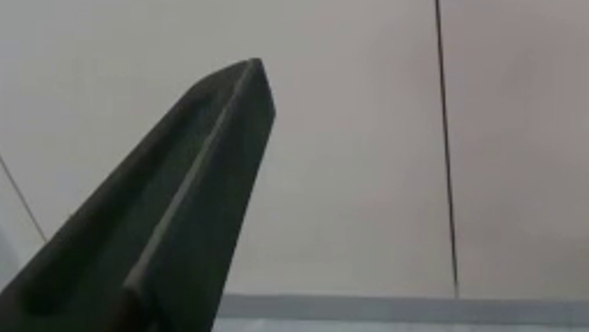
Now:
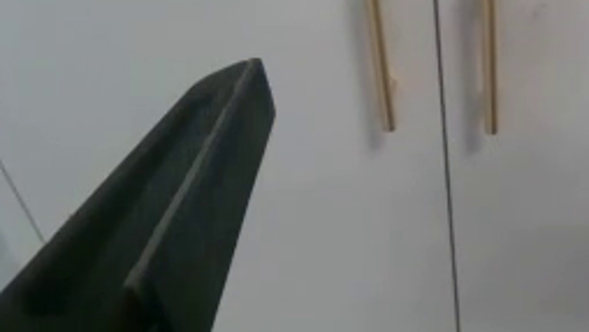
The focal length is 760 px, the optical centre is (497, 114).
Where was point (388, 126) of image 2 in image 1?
out of view
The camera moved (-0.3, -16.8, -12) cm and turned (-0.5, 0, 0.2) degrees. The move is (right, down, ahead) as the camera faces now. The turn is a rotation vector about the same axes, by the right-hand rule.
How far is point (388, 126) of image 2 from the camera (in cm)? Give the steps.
Same point in image 1: out of view, so can't triangulate
Estimated depth ≈ 58.1 cm
